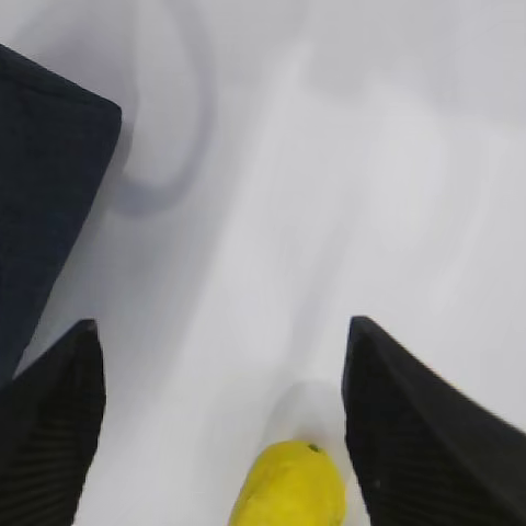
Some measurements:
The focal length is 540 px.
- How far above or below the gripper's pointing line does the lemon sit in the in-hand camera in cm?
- down by 10.5cm
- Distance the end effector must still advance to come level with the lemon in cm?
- around 5.6cm
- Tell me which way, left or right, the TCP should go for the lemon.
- right
